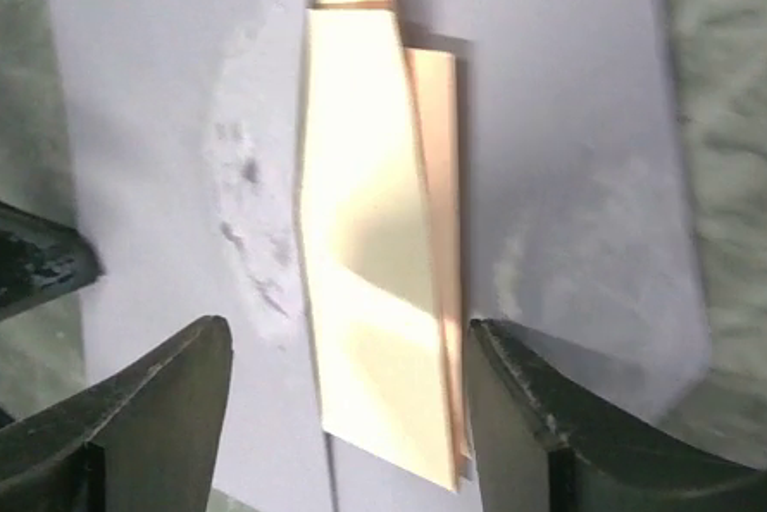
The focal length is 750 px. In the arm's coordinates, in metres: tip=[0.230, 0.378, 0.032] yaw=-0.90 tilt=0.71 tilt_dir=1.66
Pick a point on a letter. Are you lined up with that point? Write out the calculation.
Letter: pixel (376, 261)
Going straight down, the gripper lands at: (396, 296)
Offset right in the picture ≈ -0.005 m
Offset up in the picture ≈ 0.007 m
Picture right, in the arm's axes = (cos(yaw), sin(yaw)) = (cos(-0.90), sin(-0.90)) = (0.622, -0.783)
Picture up, in the arm's axes = (-sin(yaw), cos(yaw)) = (0.783, 0.622)
Move = offset right × picture right + offset up × picture up = -0.005 × (0.622, -0.783) + 0.007 × (0.783, 0.622) = (0.002, 0.008) m
Goal = tip + move = (0.230, 0.378) + (0.002, 0.008) = (0.232, 0.386) m
Distance to move = √(0.002² + 0.008²) = 0.008 m
Lined up (within 0.02 m)? 0.008 < 0.02, so yes
